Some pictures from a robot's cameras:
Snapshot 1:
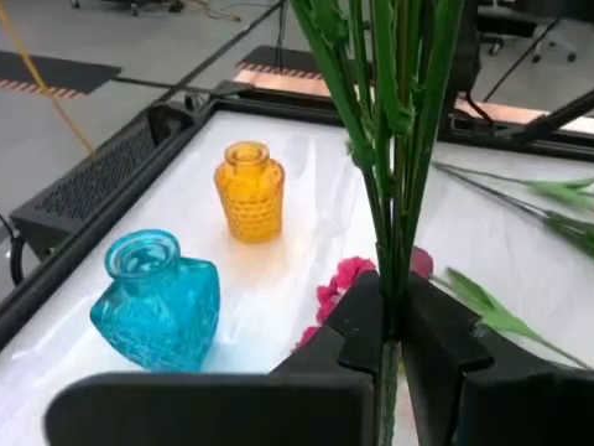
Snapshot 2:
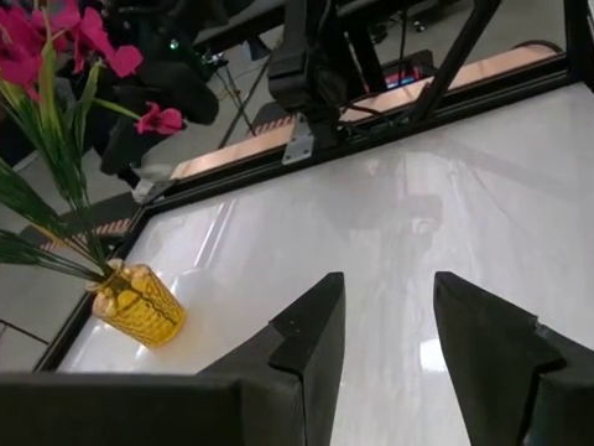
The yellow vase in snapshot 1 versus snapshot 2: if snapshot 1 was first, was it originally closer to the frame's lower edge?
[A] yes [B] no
B
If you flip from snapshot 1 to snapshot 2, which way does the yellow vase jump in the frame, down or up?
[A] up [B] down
B
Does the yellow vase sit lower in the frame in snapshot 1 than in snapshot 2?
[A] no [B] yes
A
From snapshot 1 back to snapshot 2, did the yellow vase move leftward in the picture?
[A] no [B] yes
B
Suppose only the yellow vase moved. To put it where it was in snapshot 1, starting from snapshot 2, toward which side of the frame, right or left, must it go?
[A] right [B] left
A
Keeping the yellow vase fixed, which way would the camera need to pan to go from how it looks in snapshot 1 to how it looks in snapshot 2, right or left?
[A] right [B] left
A
